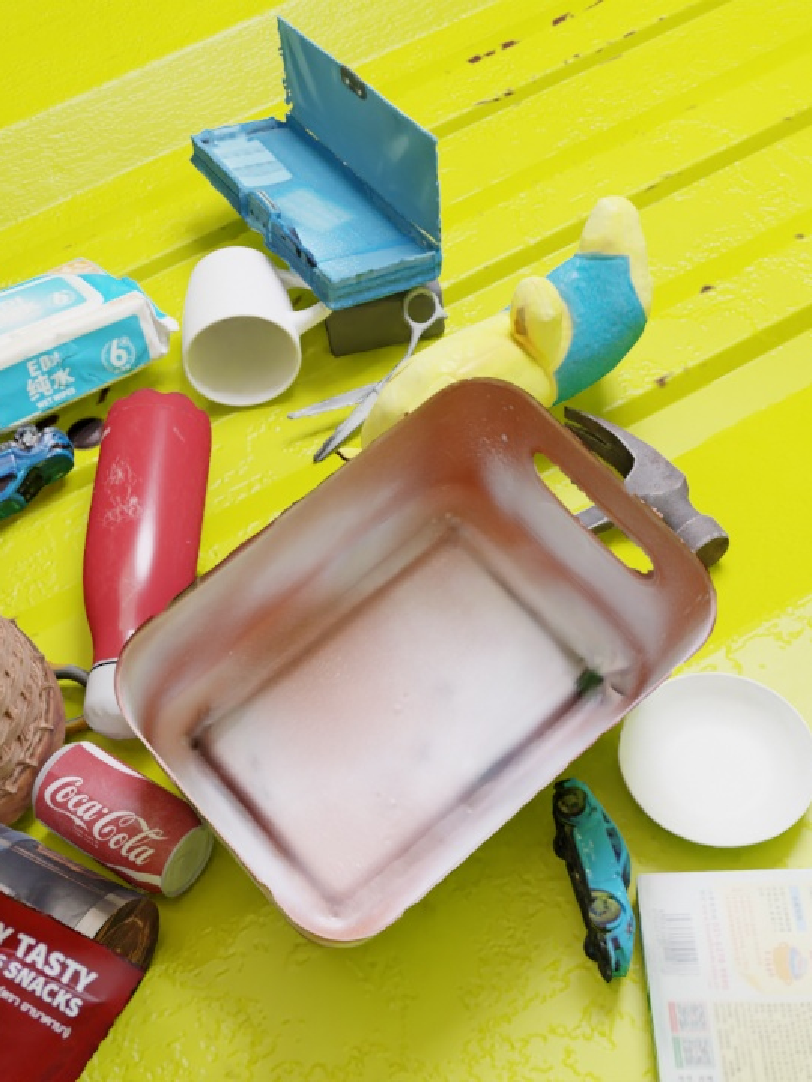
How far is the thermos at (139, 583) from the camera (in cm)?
86.3
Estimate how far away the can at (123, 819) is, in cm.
77.0
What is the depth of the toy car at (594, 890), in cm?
71.3
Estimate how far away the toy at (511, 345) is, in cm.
86.9
